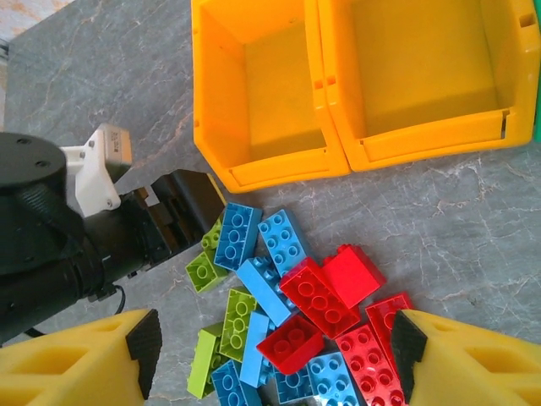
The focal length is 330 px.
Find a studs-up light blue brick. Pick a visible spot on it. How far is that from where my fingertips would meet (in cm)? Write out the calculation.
Where the fingertips would meet: at (275, 324), depth: about 9.3 cm
Studs-up light blue brick: at (241, 219), depth: about 33.1 cm
Ahead = object depth - fingertip depth = 33.1 - 9.3 = 23.8 cm
Right of the fingertips: about -3.3 cm
Down from the fingertips: about -1.6 cm
Total distance = sqrt(ahead^2 + right^2 + down^2) = sqrt(23.8^2 + (-3.3)^2 + (-1.6)^2) = 24.1 cm
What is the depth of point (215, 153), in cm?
29.6
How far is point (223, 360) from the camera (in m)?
0.325
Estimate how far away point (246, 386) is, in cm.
30.0
